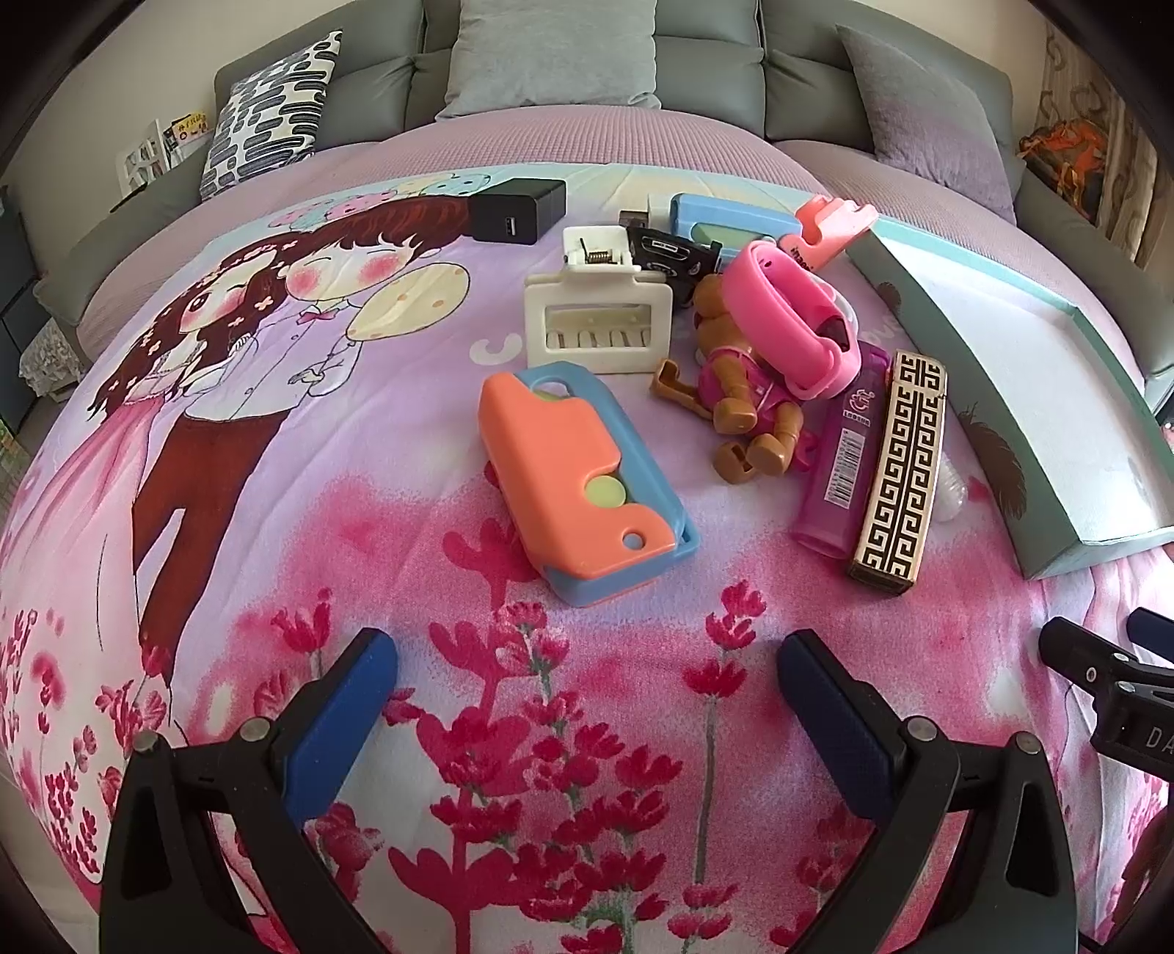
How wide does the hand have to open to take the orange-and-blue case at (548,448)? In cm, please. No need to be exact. That'd be about 4 centimeters.
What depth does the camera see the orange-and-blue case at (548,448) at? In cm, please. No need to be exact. Approximately 11 centimeters.
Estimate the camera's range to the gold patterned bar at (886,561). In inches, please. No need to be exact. Roughly 4 inches from the viewpoint.
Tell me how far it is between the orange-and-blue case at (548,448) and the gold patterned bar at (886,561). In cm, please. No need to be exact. Somewhere around 10 centimeters.
